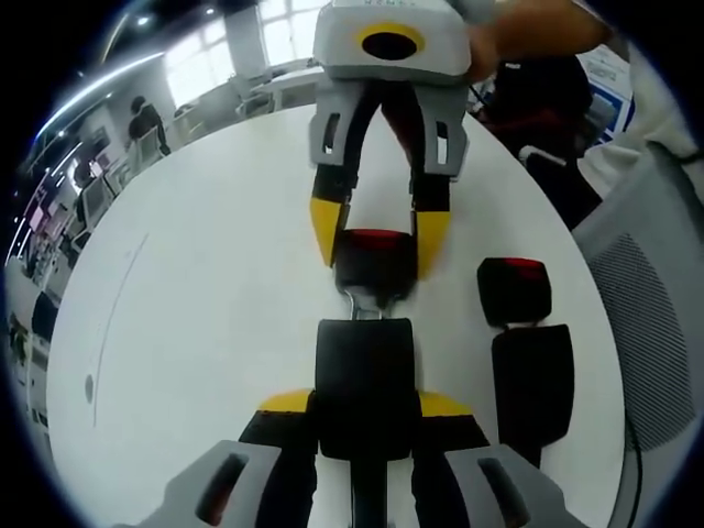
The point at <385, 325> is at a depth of 113 mm.
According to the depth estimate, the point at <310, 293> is 168 mm from the camera.
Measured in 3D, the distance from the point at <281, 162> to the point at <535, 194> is 343 mm.
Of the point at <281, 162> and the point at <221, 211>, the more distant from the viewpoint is the point at <281, 162>.
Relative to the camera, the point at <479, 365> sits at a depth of 132 mm.
